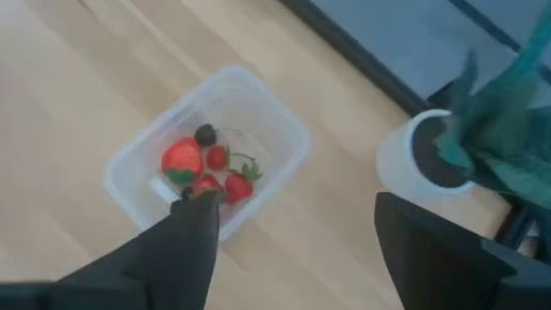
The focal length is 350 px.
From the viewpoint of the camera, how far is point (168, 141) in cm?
36.7

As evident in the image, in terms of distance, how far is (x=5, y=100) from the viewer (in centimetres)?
37.7

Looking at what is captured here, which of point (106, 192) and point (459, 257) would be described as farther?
point (106, 192)

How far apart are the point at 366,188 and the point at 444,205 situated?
0.350 feet

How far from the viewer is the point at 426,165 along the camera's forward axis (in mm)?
378

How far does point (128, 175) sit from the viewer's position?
0.342m

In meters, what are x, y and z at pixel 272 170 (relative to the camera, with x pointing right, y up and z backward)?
(-0.003, -0.018, -0.412)

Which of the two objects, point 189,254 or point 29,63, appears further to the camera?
point 29,63

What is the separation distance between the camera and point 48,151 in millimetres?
373

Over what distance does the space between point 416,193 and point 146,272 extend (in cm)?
40.2

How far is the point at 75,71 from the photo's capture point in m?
0.400

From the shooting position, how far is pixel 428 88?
473 millimetres

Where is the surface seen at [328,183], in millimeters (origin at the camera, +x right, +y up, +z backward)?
(64, -35, -423)

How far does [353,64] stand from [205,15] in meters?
0.208

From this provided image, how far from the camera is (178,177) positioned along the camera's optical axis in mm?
360

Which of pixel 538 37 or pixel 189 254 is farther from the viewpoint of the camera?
pixel 538 37

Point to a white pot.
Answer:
(434, 156)

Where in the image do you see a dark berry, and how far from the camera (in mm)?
[207, 133], 395 mm

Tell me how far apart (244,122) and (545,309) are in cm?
38.3
